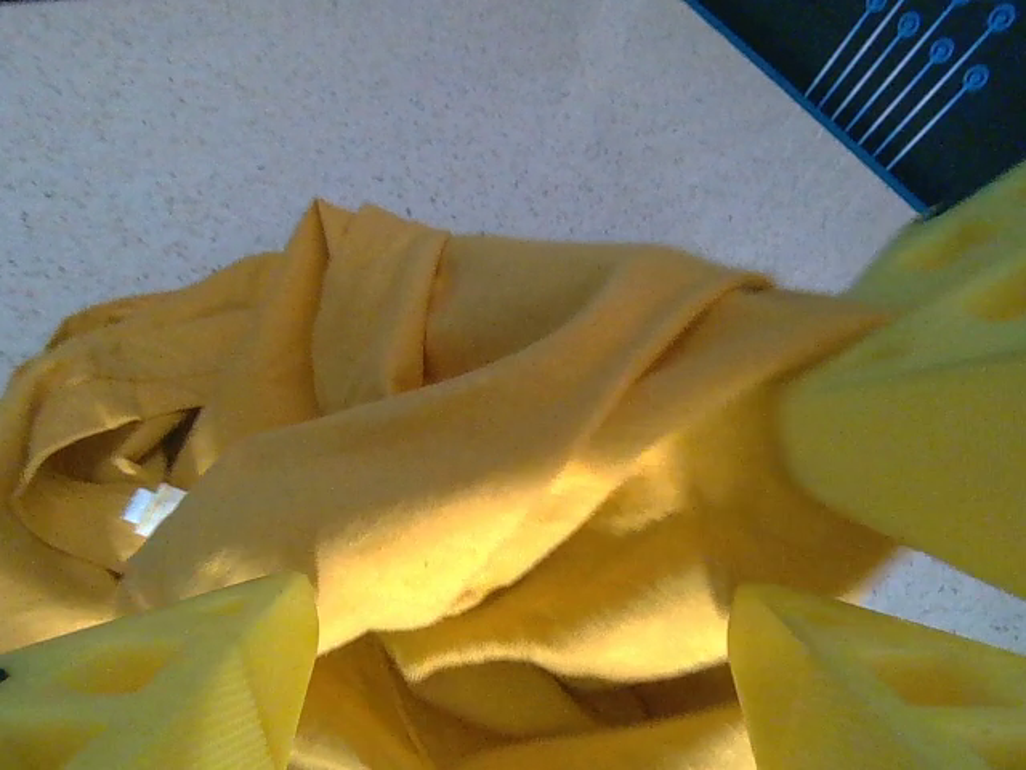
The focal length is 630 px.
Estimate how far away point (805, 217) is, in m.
0.501
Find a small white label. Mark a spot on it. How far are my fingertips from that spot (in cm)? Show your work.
Where the fingertips would meet: pixel (521, 613), depth: about 9.3 cm
Small white label: pixel (148, 509), depth: about 20.3 cm
Forward = object depth - fingertip depth = 20.3 - 9.3 = 11.0 cm
Right of the fingertips: about -12.1 cm
Down from the fingertips: about 0.7 cm
Straight-line distance = sqrt(forward^2 + right^2 + down^2) = sqrt(11.0^2 + (-12.1)^2 + 0.7^2) = 16.4 cm
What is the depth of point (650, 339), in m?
0.090
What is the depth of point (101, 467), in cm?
21.2
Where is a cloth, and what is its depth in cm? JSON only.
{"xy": [504, 441], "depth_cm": 9.6}
